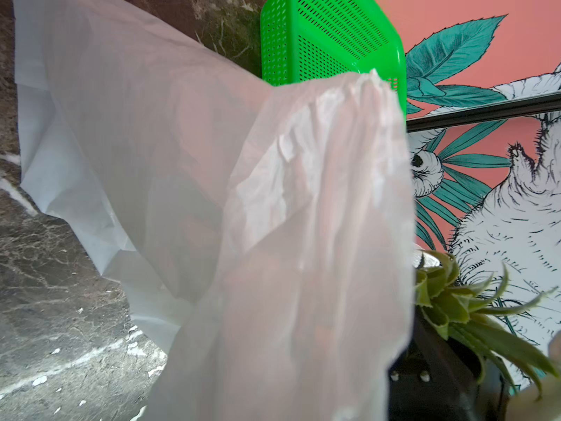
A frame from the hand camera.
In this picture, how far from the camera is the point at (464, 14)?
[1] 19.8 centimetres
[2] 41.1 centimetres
[2]
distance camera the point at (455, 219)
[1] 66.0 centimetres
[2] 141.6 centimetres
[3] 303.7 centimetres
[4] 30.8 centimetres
[1]
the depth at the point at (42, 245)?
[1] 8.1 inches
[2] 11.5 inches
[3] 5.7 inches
[1]
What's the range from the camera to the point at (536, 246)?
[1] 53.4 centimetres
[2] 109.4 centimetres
[1]
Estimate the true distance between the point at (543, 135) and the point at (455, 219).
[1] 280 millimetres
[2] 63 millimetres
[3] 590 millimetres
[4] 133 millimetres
[1]
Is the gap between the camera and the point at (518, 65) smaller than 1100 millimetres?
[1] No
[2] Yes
[2]
